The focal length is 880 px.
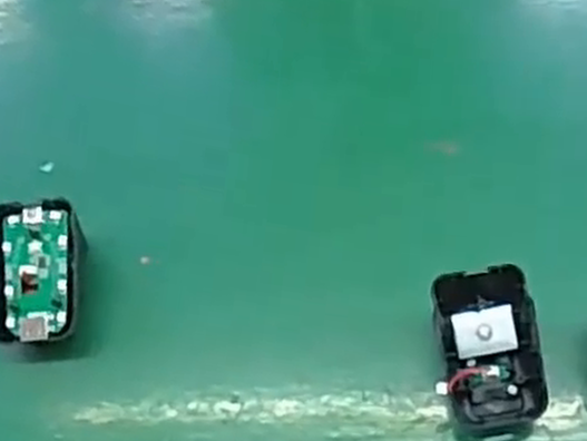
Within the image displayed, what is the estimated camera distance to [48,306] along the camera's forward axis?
0.439 meters

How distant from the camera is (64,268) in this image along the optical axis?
44.5 cm

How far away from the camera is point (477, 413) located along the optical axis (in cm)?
39.7

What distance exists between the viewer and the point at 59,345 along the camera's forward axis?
45.3 cm

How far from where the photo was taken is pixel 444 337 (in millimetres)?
399

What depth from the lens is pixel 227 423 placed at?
42.1 centimetres

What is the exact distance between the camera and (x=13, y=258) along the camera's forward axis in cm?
44.8

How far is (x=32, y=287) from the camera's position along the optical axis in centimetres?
44.6
